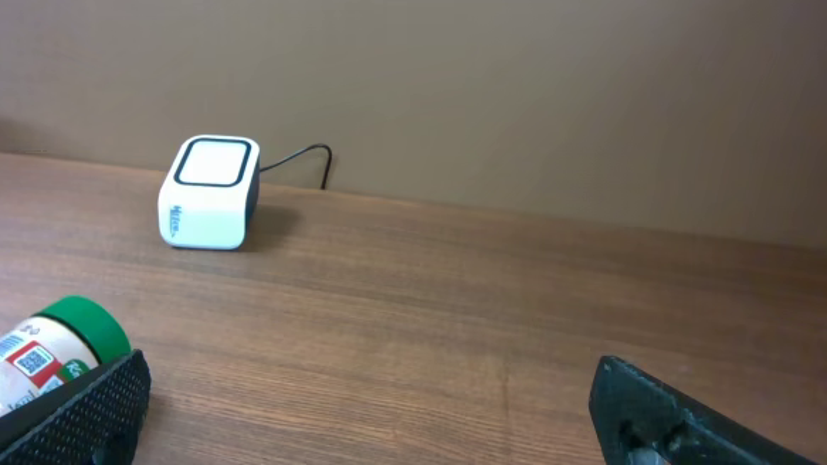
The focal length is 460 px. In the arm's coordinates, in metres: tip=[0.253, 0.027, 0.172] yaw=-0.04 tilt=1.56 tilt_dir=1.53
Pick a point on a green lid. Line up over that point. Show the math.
Green lid: at (77, 311)
Where the gripper would land: below the image
Gap right in the image ≈ -0.176 m
Gap up in the image ≈ 0.159 m
Image right, in the arm's axes = (cos(yaw), sin(yaw)) = (cos(-0.04), sin(-0.04)) = (0.999, -0.040)
Image up, in the arm's axes = (-sin(yaw), cos(yaw)) = (0.040, 0.999)
Move = gap right · image right + gap up · image up = -0.176 · (0.999, -0.040) + 0.159 · (0.040, 0.999) = (-0.169, 0.166) m
Goal = tip + move = (0.253, 0.027) + (-0.169, 0.166) = (0.084, 0.193) m
Distance to move = √((-0.169)² + 0.166²) = 0.237 m
Lined up before moving (within 0.02 m)? 0.237 ≥ 0.02, so no
